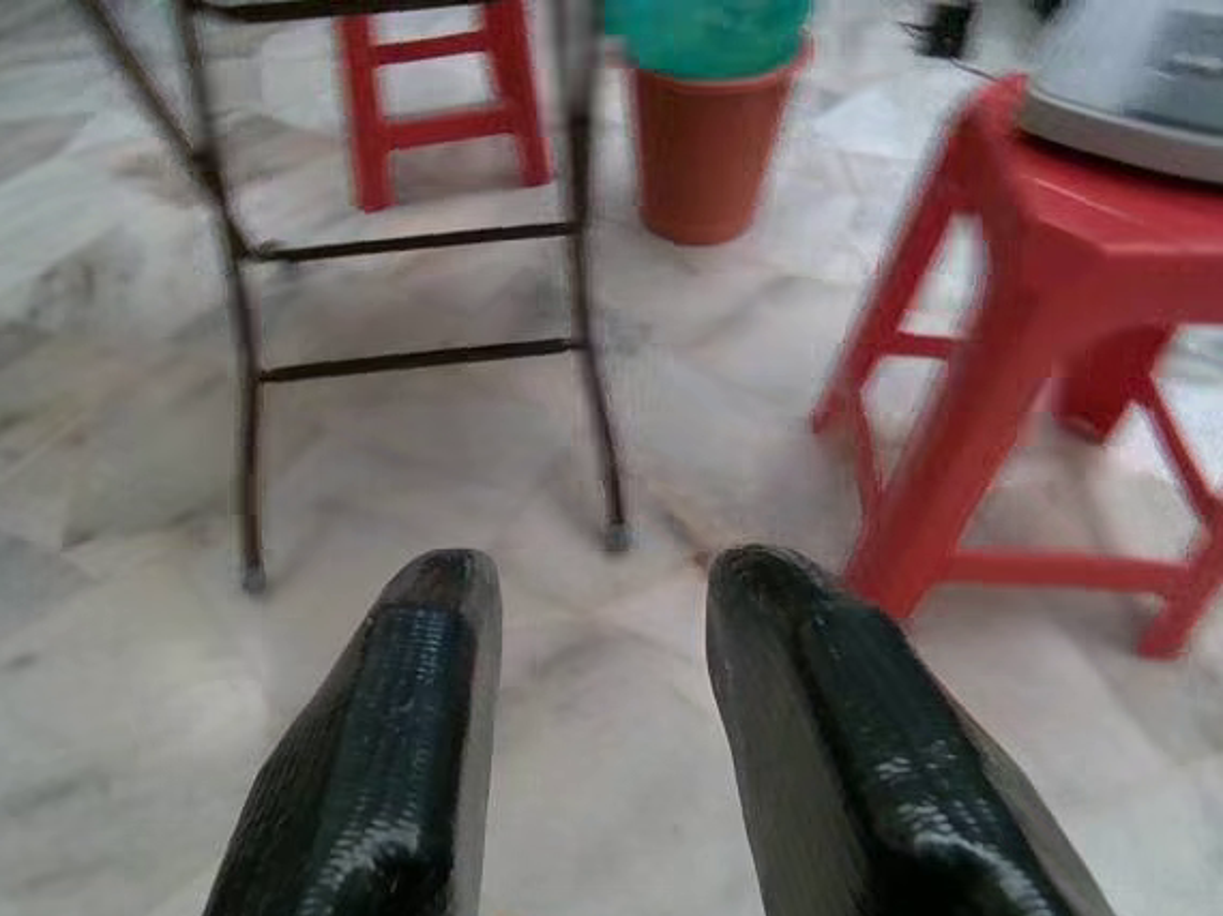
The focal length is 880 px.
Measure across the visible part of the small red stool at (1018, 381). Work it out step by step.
True size ≈ 43.0 cm
Endpoints: (1018, 80), (1018, 582)
Size in the image = 582 - 80 = 502 px
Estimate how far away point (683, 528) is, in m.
0.999
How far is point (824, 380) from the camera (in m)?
1.140
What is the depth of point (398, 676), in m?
0.066
